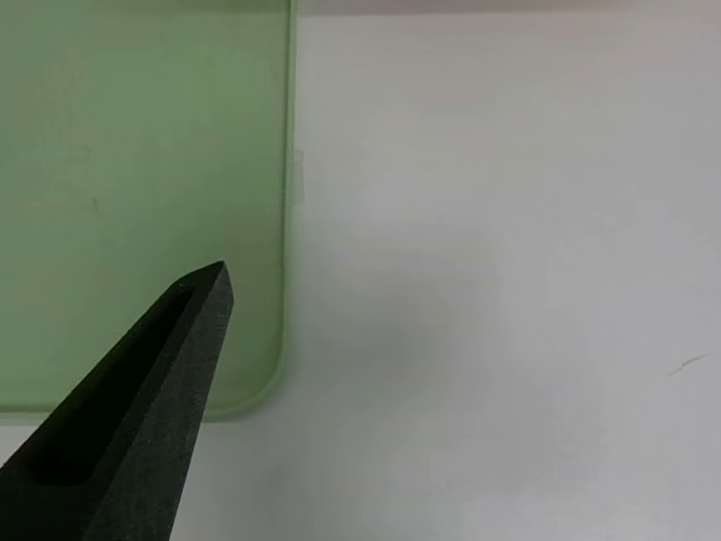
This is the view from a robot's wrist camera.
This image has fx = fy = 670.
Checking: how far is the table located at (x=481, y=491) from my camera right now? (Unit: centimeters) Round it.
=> 31 cm.
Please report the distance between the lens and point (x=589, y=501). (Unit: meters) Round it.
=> 0.30 m.
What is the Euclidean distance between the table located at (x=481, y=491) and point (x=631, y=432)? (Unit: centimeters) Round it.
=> 8 cm.
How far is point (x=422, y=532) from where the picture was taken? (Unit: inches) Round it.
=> 12 in.
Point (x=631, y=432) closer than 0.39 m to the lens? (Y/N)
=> Y.
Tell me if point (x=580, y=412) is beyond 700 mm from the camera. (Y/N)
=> N.
